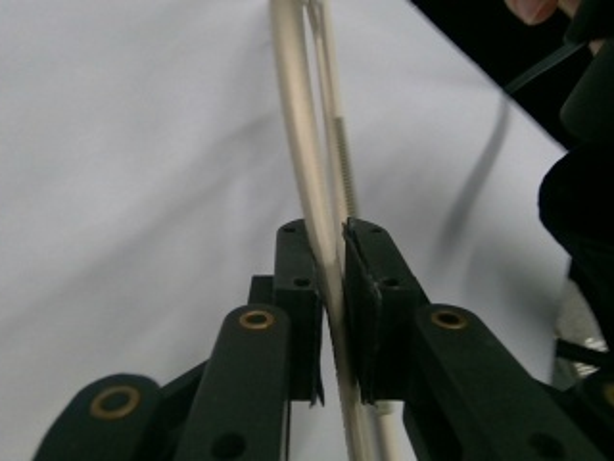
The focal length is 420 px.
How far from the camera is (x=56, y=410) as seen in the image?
105mm

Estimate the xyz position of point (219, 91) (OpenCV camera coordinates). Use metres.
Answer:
(-0.042, -0.067, 0.197)

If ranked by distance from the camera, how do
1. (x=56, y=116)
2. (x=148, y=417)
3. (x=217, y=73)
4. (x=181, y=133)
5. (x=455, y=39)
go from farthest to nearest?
(x=455, y=39)
(x=217, y=73)
(x=181, y=133)
(x=56, y=116)
(x=148, y=417)

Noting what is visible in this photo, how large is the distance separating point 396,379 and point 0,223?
11.9cm

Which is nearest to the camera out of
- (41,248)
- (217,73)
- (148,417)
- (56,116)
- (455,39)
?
(148,417)

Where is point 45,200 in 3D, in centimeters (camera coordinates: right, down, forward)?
(-8.4, -1.0, 12.9)

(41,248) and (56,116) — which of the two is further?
(56,116)

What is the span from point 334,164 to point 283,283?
13.9cm

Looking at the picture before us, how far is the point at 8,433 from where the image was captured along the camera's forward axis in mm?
98

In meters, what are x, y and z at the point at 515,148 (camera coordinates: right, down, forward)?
(0.169, -0.067, 0.347)

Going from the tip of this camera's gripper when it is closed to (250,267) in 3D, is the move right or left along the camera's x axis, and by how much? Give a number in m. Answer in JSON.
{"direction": "left", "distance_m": 0.025}

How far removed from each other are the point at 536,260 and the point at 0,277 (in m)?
0.283

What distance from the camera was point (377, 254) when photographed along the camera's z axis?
0.091 metres

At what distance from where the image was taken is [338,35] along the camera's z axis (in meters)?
0.288

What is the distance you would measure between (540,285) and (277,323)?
0.240 m

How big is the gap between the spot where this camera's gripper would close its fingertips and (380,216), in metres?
0.106

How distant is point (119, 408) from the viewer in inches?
2.13

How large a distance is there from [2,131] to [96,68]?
0.049 m

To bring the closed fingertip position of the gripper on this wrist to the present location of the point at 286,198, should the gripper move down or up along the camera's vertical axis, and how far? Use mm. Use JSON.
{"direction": "up", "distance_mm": 22}

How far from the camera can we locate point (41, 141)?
0.138 metres

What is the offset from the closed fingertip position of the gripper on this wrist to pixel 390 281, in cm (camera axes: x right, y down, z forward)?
(1.2, 0.2, -3.2)

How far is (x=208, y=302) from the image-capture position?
0.466 ft

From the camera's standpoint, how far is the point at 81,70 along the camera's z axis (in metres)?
0.162

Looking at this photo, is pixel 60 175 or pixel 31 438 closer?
pixel 31 438

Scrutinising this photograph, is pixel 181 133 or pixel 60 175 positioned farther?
pixel 181 133

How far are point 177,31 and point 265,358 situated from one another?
0.192 meters

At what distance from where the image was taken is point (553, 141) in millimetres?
404
